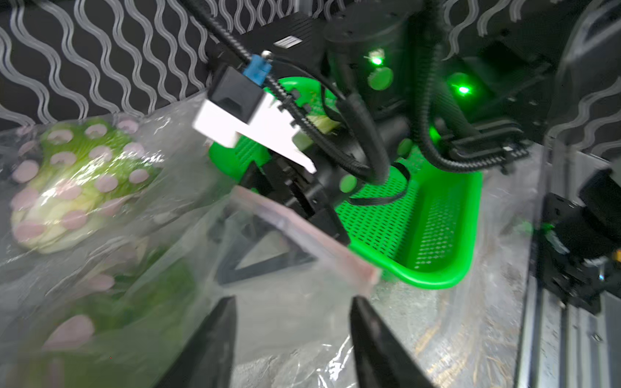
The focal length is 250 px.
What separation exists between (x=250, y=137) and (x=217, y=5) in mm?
569

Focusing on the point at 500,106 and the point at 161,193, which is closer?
the point at 500,106

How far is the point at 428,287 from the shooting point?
0.905 feet

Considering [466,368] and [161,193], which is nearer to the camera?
[466,368]

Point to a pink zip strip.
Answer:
(304, 237)

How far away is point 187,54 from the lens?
54.0 cm

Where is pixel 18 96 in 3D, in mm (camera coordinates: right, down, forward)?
(-466, -145, 350)

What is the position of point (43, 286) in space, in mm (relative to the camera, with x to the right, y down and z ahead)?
(-346, 113, 307)

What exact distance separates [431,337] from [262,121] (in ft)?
1.09

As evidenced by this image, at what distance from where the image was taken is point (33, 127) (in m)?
0.32

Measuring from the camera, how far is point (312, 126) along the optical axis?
17.2cm

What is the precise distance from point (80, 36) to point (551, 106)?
62.5 centimetres

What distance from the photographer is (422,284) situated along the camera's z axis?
0.27 m

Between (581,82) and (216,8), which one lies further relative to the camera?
(216,8)

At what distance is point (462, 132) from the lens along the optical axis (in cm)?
19.6

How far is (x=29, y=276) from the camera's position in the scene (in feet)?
1.02

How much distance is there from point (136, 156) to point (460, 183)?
48.9 centimetres

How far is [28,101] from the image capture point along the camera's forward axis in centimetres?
36.3
